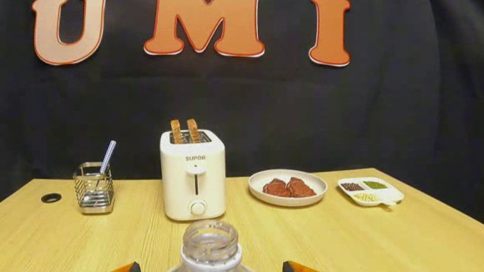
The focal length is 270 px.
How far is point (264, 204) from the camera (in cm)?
55.3
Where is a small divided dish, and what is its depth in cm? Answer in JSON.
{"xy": [368, 191], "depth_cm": 59.2}
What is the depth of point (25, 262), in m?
0.337
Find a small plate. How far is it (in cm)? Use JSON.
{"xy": [286, 201], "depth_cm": 54.3}
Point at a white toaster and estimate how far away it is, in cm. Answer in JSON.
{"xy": [194, 159], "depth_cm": 44.9}
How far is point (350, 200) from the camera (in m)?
0.567
